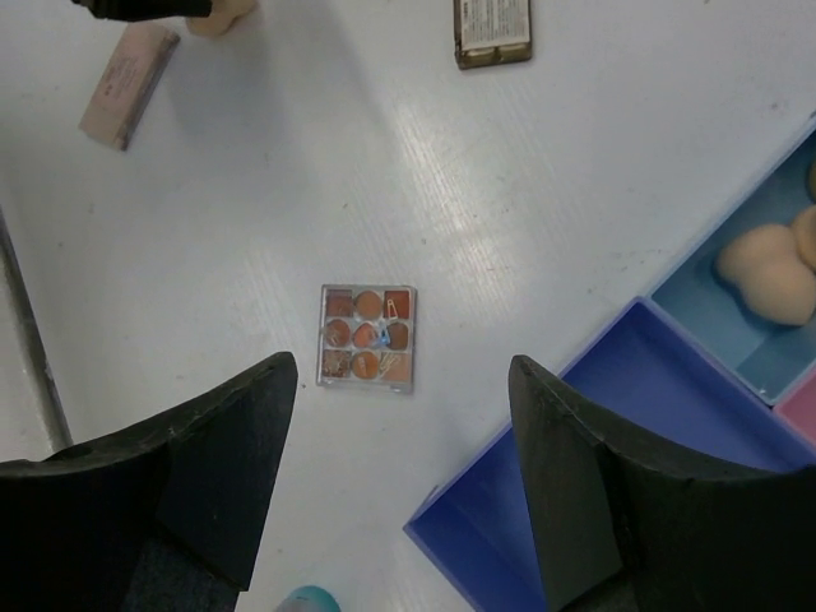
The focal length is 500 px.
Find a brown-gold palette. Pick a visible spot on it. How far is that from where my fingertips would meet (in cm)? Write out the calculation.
Where the fingertips would meet: pixel (399, 366), depth ≈ 14.9 cm
Brown-gold palette: pixel (366, 319), depth ≈ 34.4 cm
Ahead = object depth - fingertip depth = 34.4 - 14.9 = 19.5 cm
Right of the fingertips ≈ -3.0 cm
Down from the fingertips ≈ -0.7 cm
Total distance = √(ahead² + right² + down²) = √(19.5² + (-3.0)² + (-0.7)²) = 19.7 cm
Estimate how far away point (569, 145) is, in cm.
32.7
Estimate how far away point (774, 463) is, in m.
0.280
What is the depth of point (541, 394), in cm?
11.1
